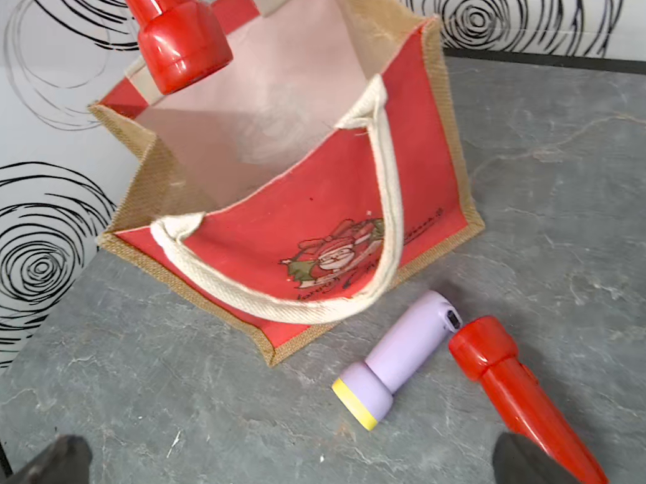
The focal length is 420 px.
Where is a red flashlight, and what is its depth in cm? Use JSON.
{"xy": [482, 348], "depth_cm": 31.8}
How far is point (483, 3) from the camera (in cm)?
52.0
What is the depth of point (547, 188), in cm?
40.2
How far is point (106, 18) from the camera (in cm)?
64.2
